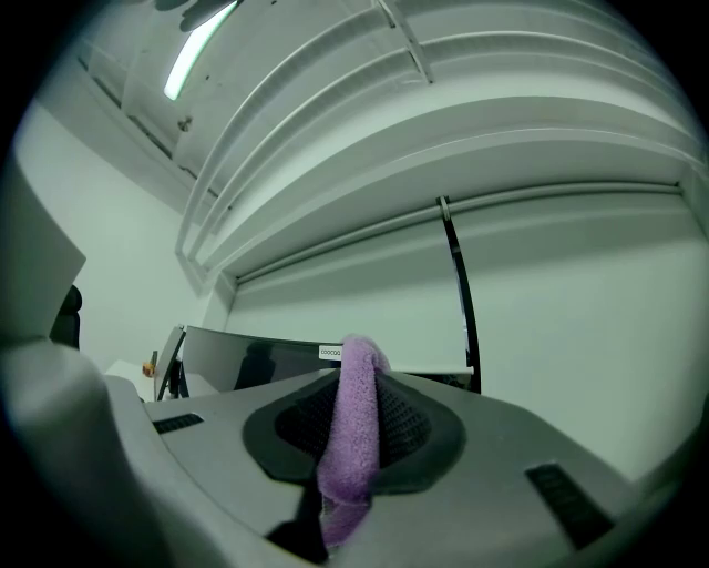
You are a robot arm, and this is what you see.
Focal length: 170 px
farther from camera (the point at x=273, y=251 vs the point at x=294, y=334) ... point at x=273, y=251
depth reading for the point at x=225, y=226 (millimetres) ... 1725
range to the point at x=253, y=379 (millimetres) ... 150
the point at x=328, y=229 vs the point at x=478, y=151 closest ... point at x=478, y=151
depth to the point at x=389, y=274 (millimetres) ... 651
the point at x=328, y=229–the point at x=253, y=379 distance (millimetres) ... 796
